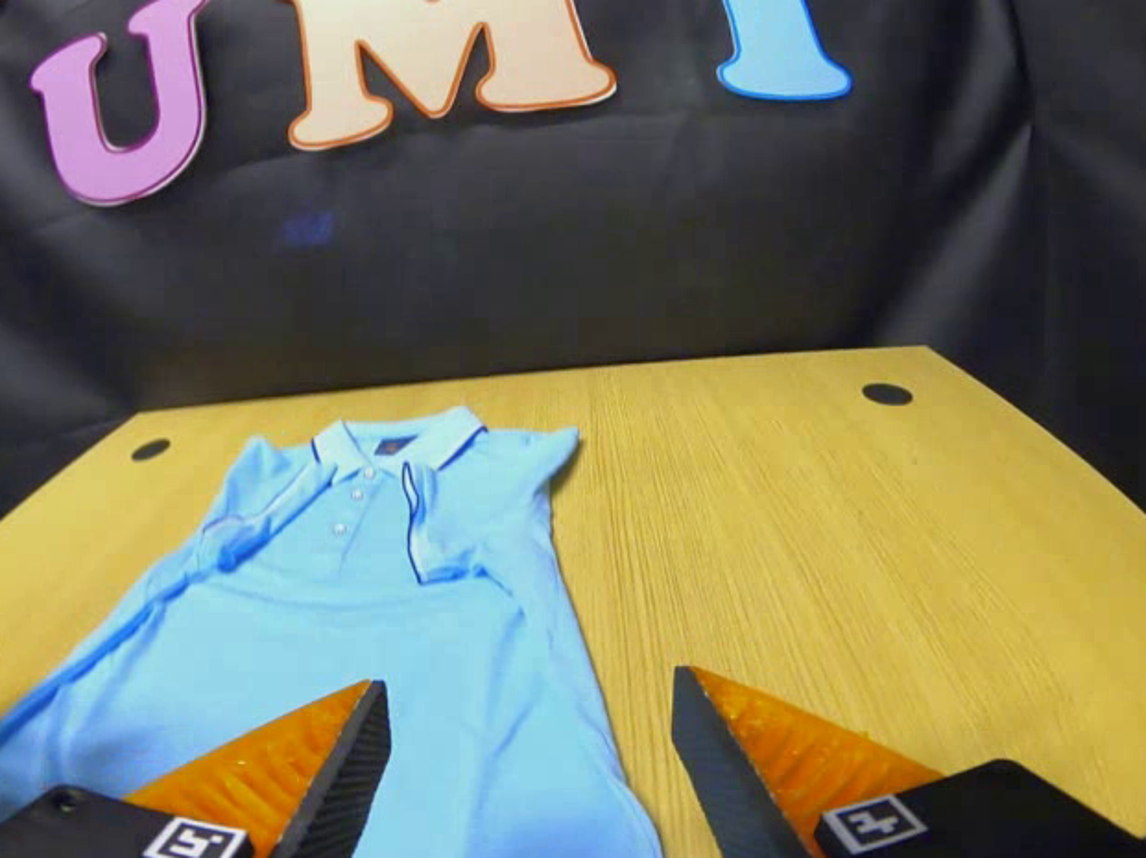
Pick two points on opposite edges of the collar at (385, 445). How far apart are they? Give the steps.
Real size ≈ 15.6 cm
Edge pixels: (315, 454), (476, 434)
Size in the image = sqrt((476 - 315)^2 + (454 - 434)^2) = 162 px
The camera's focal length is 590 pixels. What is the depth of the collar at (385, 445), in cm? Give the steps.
Distance = focal length * real size / size in the image = 590 * 15.6 / 162 = 56.8 cm
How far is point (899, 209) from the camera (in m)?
0.577
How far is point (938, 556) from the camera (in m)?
0.309
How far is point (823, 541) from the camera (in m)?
0.349
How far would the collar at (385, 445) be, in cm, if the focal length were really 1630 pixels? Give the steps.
Distance = focal length * real size / size in the image = 1630 * 15.6 / 162 = 157.0 cm
